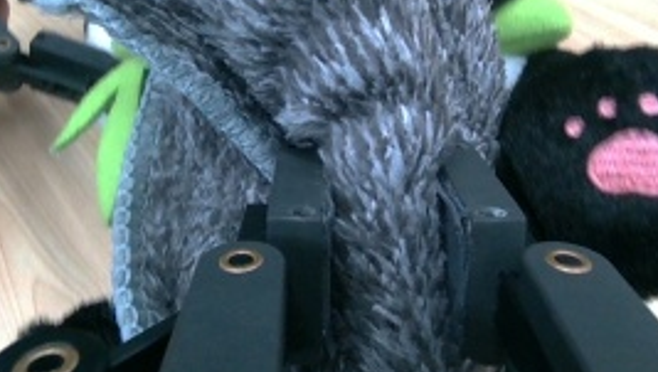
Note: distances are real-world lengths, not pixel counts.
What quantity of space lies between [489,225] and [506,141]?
0.031m

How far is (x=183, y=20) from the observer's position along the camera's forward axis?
84 mm

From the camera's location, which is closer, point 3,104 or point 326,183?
point 326,183

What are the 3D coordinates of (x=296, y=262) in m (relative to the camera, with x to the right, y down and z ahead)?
(-0.004, 0.010, 0.076)

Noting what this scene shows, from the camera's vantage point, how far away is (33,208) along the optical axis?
26.7 centimetres

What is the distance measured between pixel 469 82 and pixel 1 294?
9.64 inches

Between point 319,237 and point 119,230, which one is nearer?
point 319,237

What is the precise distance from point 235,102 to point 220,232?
0.091ft

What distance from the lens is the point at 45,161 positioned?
0.278m

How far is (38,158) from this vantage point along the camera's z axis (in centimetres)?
27.9

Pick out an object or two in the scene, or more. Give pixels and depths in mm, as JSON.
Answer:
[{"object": "grey cloth", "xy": [338, 35], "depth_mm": 83}]

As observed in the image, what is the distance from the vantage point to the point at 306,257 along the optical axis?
0.075m

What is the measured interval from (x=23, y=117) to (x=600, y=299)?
0.311m

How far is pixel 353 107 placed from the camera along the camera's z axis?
3.34 inches

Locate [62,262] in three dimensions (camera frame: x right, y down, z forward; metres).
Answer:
(-0.123, 0.035, 0.249)

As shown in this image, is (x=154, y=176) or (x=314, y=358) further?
(x=154, y=176)

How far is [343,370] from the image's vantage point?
0.087 m

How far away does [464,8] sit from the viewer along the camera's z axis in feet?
0.314
